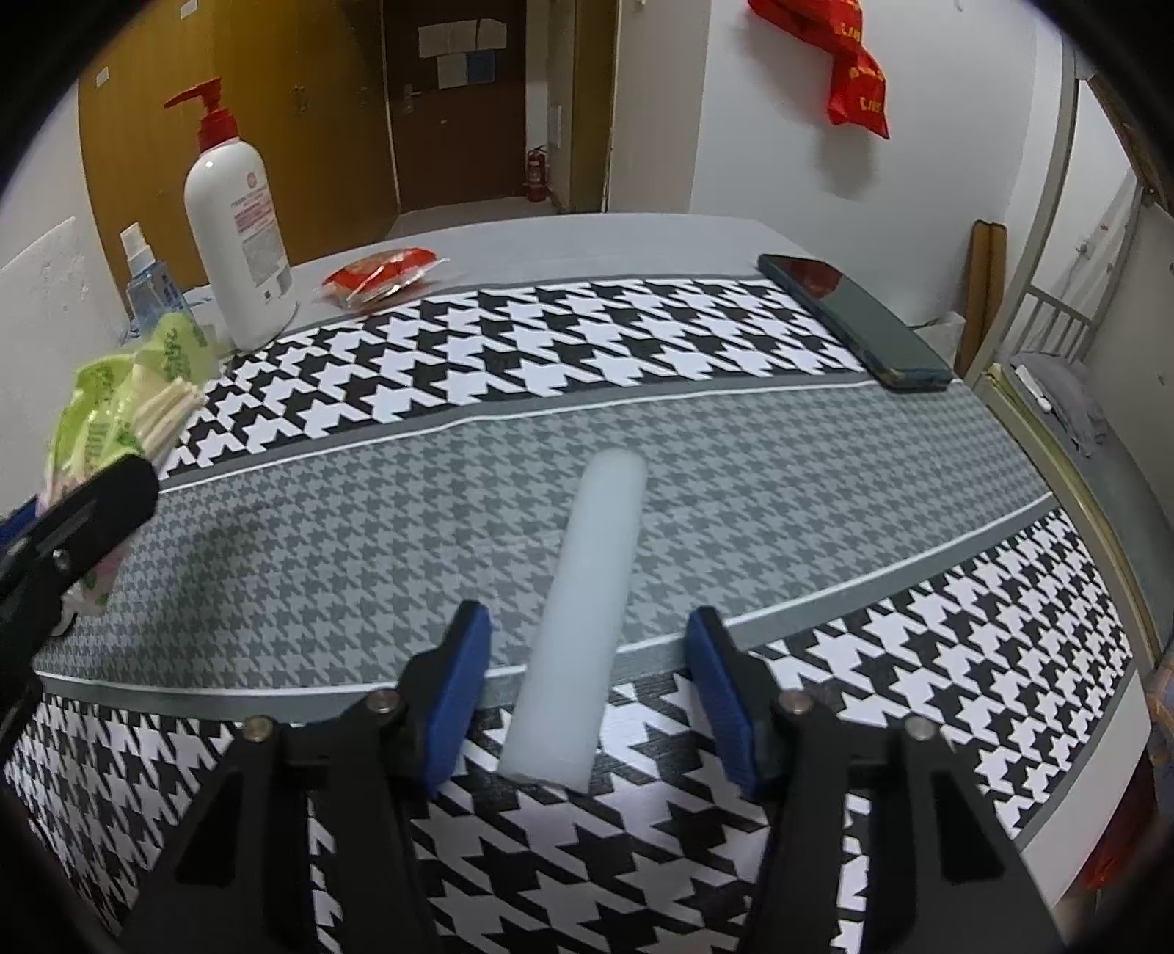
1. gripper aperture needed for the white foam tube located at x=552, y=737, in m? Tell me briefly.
0.02 m or so.
